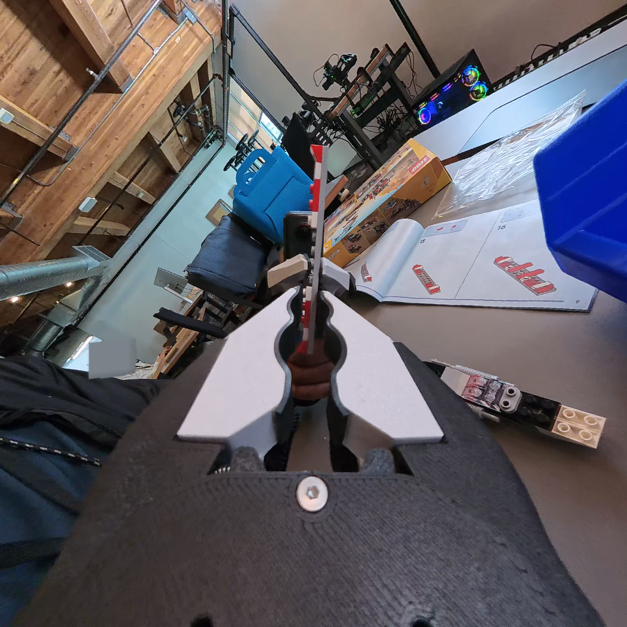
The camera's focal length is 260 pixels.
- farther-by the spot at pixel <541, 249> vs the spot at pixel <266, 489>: 167mm.
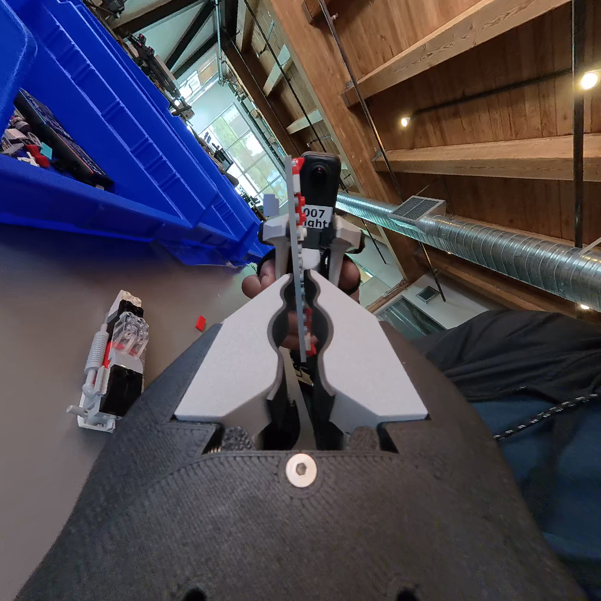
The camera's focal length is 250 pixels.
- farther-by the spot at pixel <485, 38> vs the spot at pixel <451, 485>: 1964mm.
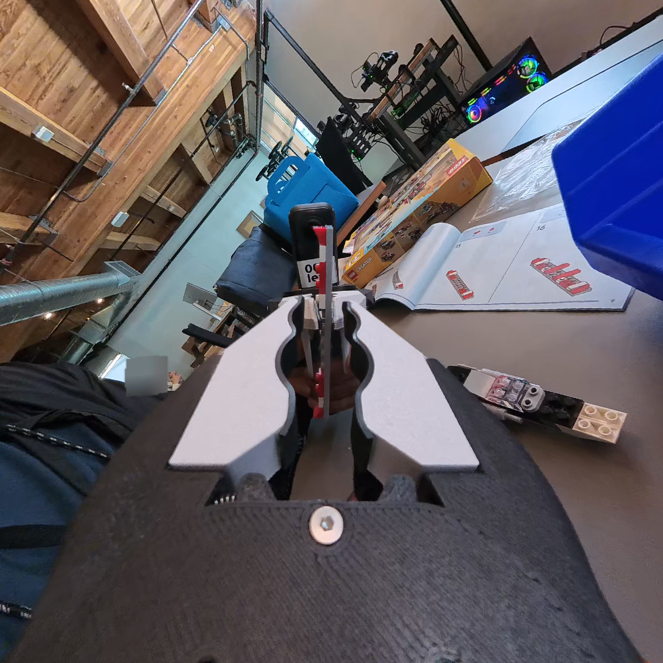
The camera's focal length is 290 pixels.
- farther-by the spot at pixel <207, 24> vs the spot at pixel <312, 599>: 3650mm.
